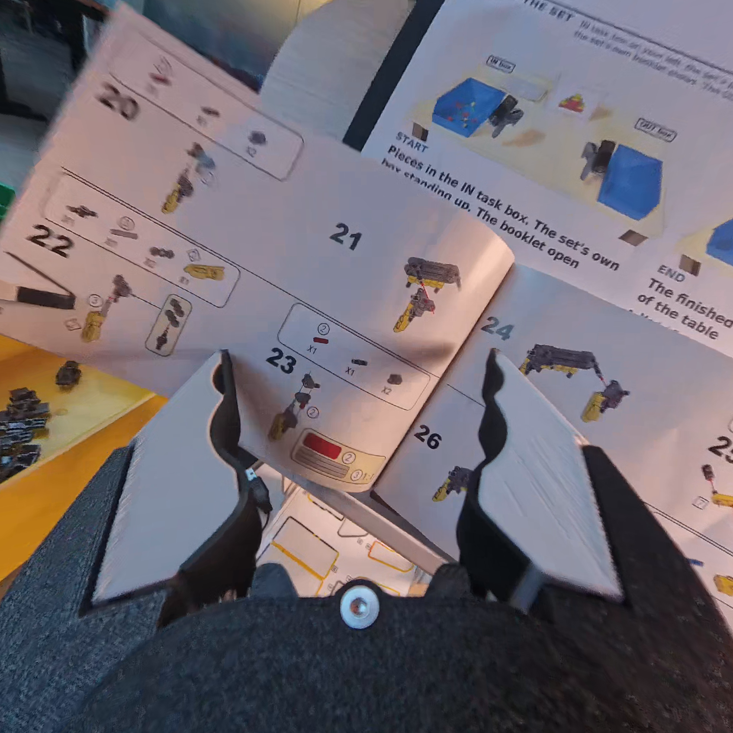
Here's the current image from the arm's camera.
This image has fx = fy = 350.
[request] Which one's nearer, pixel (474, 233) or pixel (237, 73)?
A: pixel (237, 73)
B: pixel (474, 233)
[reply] B: pixel (474, 233)
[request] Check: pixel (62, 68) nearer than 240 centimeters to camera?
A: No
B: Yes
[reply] A: No
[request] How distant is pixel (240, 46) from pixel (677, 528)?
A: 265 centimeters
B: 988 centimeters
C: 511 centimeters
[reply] C: 511 centimeters
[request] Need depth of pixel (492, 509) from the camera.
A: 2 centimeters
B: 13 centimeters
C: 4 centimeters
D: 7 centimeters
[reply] D: 7 centimeters
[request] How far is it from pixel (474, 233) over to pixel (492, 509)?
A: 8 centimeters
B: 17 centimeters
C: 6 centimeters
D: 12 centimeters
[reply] D: 12 centimeters
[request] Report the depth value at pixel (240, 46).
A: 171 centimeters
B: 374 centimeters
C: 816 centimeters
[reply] B: 374 centimeters
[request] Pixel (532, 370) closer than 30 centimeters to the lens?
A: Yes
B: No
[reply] A: Yes
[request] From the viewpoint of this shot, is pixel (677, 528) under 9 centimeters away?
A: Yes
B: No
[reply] B: No
